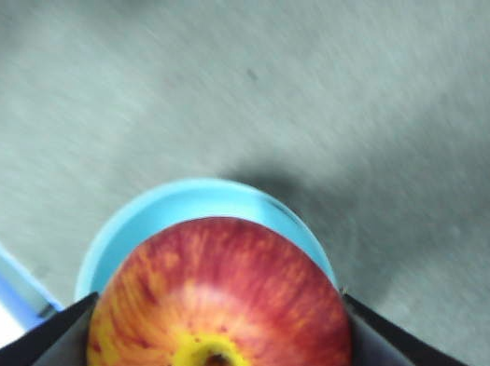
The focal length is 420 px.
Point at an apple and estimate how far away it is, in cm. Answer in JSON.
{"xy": [217, 318], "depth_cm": 9.6}
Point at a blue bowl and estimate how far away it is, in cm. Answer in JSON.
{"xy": [181, 200], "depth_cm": 21.2}
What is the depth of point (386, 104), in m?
0.235
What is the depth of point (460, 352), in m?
0.231
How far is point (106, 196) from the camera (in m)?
0.260
